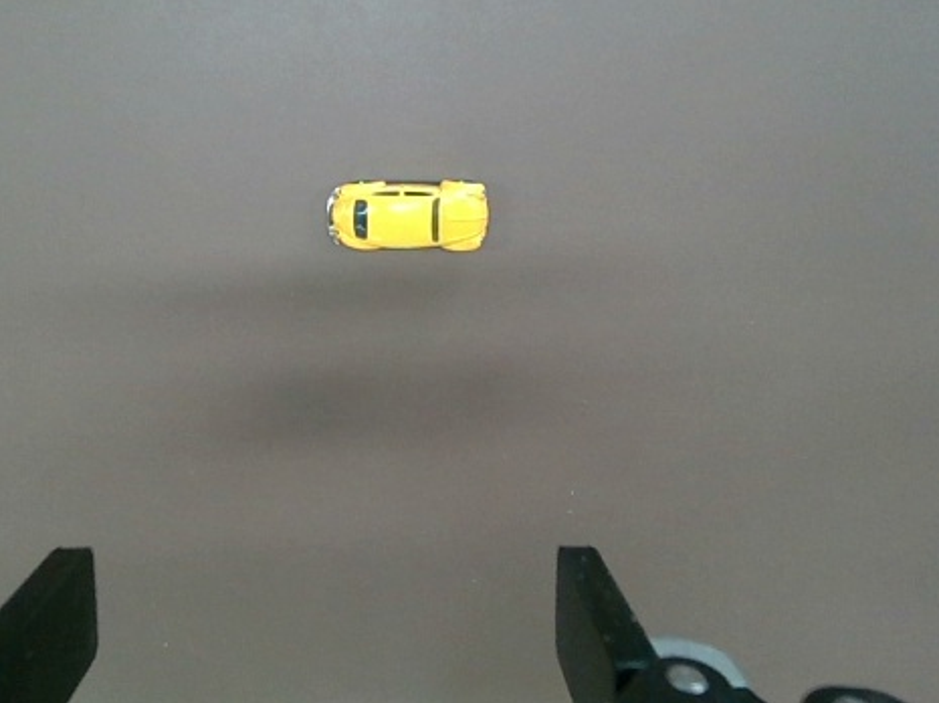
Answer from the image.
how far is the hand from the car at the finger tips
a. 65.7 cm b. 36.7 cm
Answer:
b
